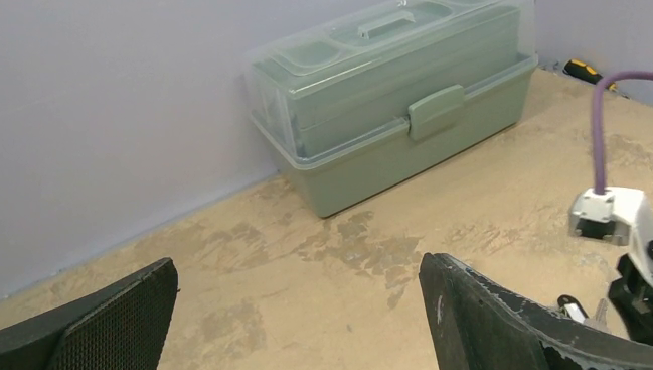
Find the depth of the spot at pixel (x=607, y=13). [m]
0.771 meters
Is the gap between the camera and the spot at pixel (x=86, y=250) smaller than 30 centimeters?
No
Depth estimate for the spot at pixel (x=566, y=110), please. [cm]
74.4 centimeters
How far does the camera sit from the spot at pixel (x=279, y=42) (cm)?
64.8 centimeters
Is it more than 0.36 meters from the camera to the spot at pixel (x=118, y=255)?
Yes
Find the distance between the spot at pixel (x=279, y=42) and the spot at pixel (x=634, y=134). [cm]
56.5 centimeters
